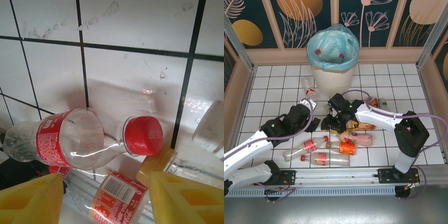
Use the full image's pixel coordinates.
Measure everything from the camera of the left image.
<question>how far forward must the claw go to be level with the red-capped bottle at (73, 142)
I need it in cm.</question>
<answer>7.4 centimetres</answer>
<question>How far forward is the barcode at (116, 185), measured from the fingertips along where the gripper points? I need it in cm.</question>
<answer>7.7 centimetres</answer>
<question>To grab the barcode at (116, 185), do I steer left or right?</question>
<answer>right</answer>
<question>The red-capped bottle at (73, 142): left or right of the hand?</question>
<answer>left</answer>
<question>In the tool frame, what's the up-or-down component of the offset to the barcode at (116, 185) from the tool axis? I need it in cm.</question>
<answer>down 8.7 centimetres</answer>
